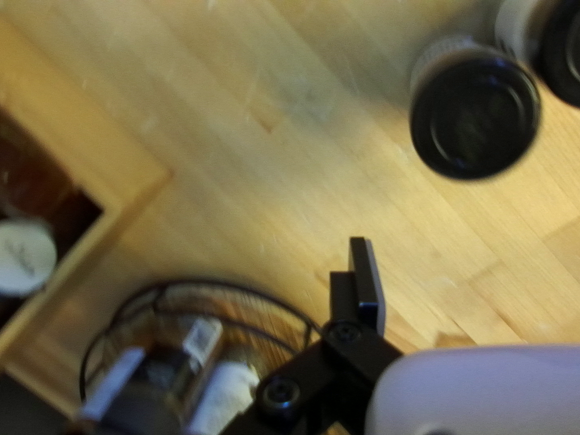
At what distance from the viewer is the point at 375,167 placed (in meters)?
0.274

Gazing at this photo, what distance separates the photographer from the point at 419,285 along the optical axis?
0.305 metres

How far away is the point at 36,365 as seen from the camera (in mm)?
454

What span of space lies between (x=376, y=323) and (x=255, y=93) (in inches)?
7.80

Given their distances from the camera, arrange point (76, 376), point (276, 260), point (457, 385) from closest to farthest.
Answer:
1. point (457, 385)
2. point (276, 260)
3. point (76, 376)

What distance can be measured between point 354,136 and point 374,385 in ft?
0.670

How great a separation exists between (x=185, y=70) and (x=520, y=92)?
0.206 meters

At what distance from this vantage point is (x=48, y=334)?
427 mm

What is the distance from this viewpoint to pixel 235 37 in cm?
26.0

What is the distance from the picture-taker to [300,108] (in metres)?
0.269

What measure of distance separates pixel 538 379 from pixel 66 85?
312mm

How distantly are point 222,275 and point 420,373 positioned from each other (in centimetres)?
28.0

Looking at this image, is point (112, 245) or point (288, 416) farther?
point (112, 245)

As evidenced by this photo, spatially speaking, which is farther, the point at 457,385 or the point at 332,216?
the point at 332,216

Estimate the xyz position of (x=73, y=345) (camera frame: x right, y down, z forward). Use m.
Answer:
(-0.212, 0.126, 0.426)

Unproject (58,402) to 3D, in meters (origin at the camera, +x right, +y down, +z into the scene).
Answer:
(-0.254, 0.204, 0.477)

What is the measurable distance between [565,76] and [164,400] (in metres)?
0.249

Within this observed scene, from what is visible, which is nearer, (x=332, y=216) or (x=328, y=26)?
(x=328, y=26)

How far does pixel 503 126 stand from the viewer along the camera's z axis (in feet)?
0.466

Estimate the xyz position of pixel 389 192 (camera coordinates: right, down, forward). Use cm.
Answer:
(6.7, -1.7, 27.9)

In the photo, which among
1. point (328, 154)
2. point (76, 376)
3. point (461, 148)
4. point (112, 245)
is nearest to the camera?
point (461, 148)

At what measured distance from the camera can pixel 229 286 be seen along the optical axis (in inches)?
12.84

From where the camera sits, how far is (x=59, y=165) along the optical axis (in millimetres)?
215
